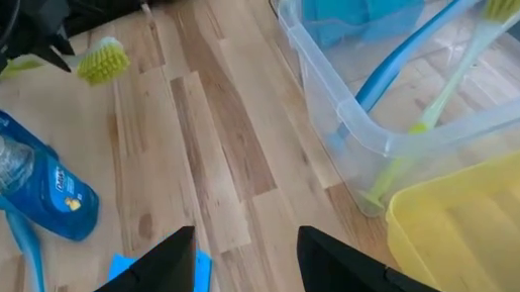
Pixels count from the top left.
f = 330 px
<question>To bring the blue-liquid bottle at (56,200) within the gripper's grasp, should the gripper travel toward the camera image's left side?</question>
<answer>yes</answer>
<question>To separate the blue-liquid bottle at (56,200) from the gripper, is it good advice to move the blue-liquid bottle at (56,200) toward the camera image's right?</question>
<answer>no</answer>
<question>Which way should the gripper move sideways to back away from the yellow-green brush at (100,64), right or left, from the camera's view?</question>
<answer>right</answer>
